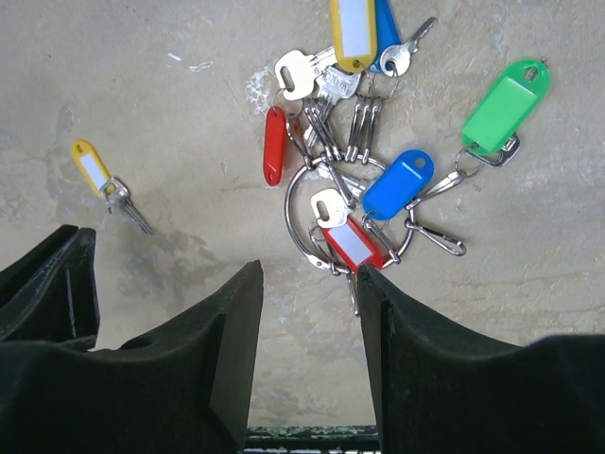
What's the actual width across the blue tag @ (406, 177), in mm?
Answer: 22 mm
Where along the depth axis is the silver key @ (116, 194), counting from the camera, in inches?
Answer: 11.6 in
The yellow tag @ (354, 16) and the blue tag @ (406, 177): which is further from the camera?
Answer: the blue tag
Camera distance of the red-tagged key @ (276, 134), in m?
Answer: 0.219 m
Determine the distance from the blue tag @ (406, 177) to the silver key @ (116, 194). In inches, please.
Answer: 8.9 in
